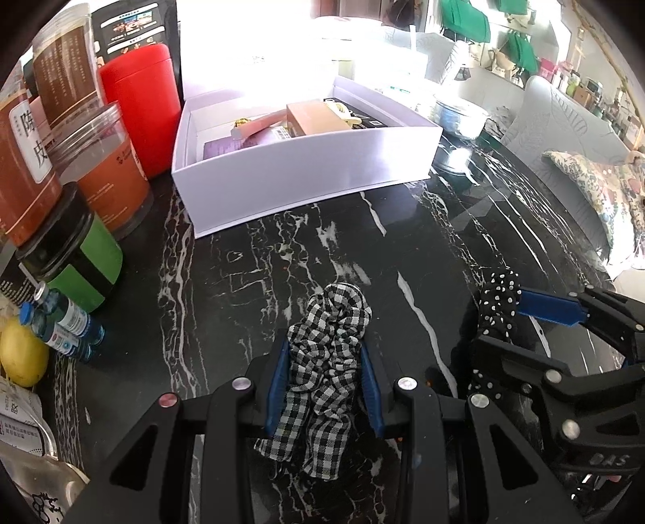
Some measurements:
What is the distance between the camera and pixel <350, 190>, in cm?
19.8

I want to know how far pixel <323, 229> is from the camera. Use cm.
17.6

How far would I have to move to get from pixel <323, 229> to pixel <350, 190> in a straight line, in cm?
5.0

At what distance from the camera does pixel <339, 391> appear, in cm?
9.8

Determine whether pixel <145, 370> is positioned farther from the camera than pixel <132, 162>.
no

